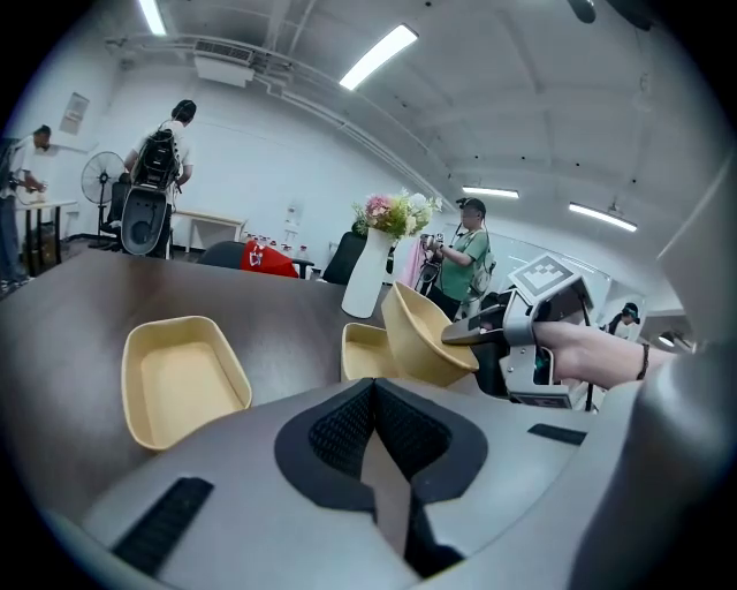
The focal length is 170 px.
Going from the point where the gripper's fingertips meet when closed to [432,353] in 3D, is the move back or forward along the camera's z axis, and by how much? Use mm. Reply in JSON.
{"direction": "forward", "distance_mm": 60}

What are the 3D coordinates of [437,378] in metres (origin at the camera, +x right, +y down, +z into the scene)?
(0.076, 0.096, 0.177)

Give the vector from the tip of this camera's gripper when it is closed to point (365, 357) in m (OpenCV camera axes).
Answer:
(-0.014, 0.065, 0.195)

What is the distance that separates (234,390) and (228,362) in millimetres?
33

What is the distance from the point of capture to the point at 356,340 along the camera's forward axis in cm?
33.6

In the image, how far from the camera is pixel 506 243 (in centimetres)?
335.5

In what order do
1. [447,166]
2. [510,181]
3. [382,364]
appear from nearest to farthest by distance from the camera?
[382,364] → [510,181] → [447,166]

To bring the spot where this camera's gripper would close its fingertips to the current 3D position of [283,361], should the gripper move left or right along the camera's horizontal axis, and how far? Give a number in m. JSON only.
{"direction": "left", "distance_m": 0.135}

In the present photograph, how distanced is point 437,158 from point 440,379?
381.8 cm

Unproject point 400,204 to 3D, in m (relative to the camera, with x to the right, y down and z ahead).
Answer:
(0.067, -0.191, 0.348)

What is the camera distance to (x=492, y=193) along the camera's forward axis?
2.700m

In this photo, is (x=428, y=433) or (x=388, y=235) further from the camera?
(x=388, y=235)

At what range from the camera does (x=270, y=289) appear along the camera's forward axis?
0.431 metres

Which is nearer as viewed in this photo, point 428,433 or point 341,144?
point 428,433

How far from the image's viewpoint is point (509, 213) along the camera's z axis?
3.294 m

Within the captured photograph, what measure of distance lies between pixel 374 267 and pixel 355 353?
0.220 meters

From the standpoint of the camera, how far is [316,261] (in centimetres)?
318.4

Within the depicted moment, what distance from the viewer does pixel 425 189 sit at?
3.635 m

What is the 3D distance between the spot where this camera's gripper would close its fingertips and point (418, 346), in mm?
82

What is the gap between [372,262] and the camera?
0.431m

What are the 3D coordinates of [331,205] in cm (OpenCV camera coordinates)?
(-70.2, -161.2, 297.4)

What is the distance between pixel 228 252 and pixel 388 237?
696mm

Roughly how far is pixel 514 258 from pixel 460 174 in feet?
8.002

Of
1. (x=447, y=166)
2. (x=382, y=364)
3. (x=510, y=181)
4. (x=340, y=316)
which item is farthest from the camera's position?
(x=447, y=166)

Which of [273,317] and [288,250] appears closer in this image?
[273,317]

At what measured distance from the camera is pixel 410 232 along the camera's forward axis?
39.3 centimetres

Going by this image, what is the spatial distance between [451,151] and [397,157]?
1420 millimetres
